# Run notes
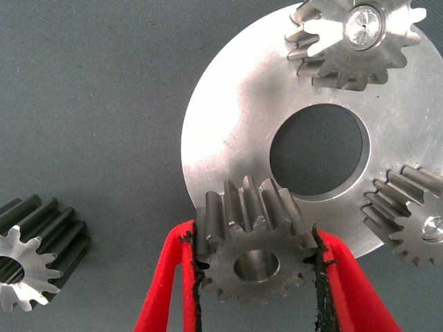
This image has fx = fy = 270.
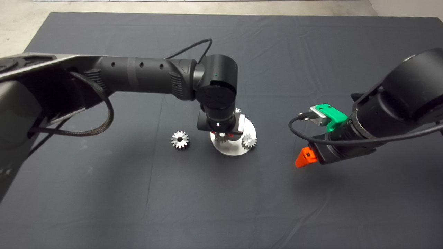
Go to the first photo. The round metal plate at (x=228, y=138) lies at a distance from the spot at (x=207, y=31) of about 5 centimeters.
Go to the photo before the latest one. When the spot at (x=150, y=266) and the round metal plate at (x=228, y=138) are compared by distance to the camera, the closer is the round metal plate at (x=228, y=138).
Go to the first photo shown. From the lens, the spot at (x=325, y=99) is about 13 centimeters away.
